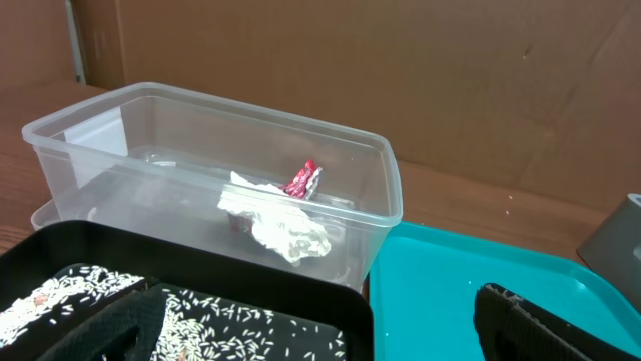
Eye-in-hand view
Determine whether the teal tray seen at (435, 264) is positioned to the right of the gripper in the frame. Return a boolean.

True

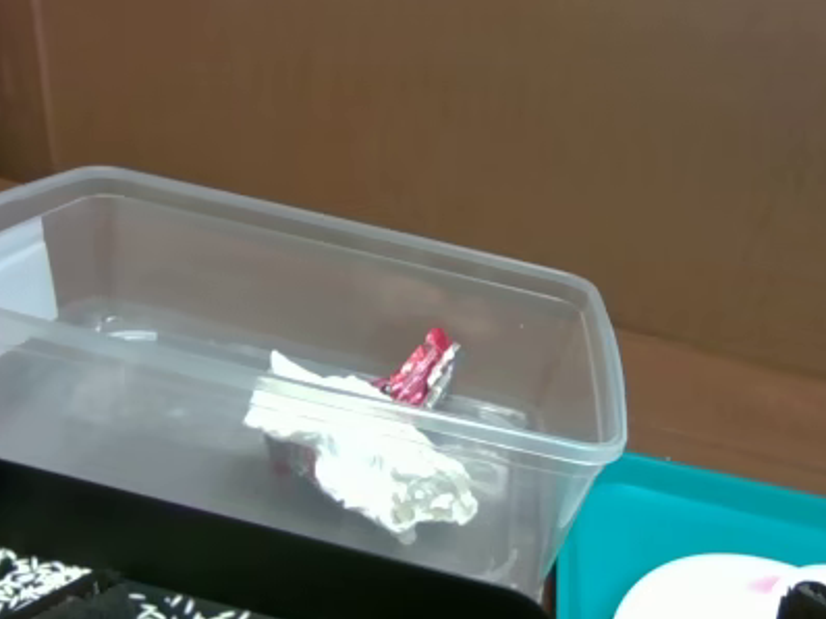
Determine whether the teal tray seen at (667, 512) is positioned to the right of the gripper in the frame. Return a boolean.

True

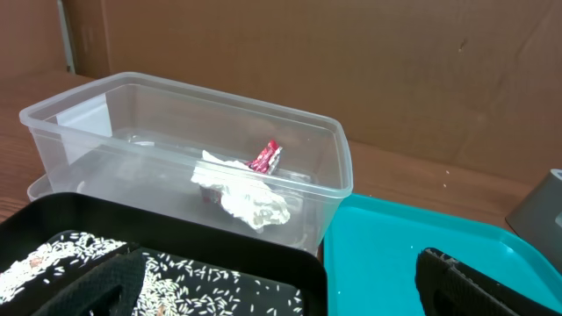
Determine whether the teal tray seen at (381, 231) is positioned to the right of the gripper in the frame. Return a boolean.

True

